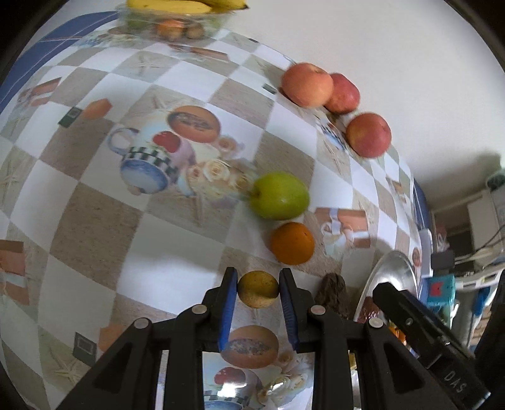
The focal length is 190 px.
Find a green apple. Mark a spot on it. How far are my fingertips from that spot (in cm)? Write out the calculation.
Where the fingertips would meet: at (255, 272), depth ≈ 13.1 cm
Green apple: at (279, 196), depth ≈ 13.9 cm
Ahead = object depth − fingertip depth = 13.9 − 13.1 = 0.8 cm
Right of the fingertips ≈ 1.8 cm
Down from the fingertips ≈ -5.3 cm
Total distance = √(ahead² + right² + down²) = √(0.8² + 1.8² + (-5.3)²) = 5.7 cm
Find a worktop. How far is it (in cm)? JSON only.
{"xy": [95, 221], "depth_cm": 10.5}
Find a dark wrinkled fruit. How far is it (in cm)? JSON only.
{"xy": [331, 290], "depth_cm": 15.9}
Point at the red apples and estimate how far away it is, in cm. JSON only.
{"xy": [368, 136], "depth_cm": 23.4}
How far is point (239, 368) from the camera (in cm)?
12.4
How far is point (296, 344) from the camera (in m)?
0.063
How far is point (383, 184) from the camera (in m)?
0.293
